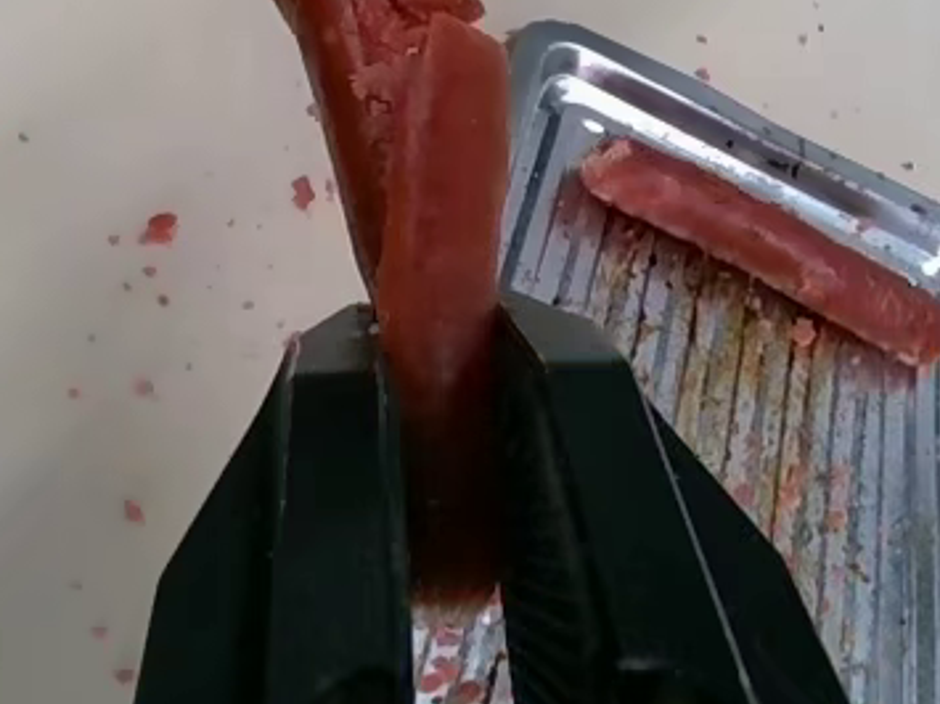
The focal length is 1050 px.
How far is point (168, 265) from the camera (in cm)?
19.7
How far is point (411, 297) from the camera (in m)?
0.084
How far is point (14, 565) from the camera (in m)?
0.163
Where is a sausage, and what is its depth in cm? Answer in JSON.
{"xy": [692, 205], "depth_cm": 22.5}
